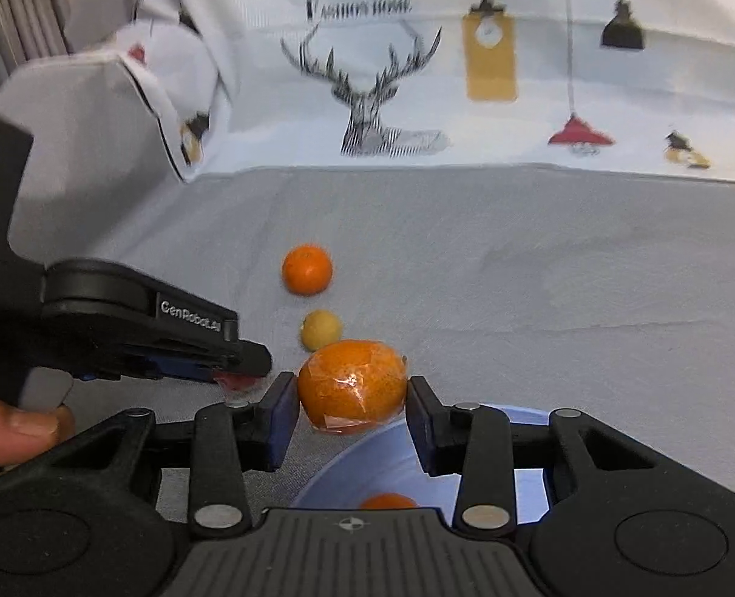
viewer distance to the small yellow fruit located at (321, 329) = 12 inches.
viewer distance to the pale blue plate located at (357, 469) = 9 inches.
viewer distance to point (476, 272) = 13 inches.
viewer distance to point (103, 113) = 14 inches.
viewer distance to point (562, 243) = 14 inches.
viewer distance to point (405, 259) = 14 inches.
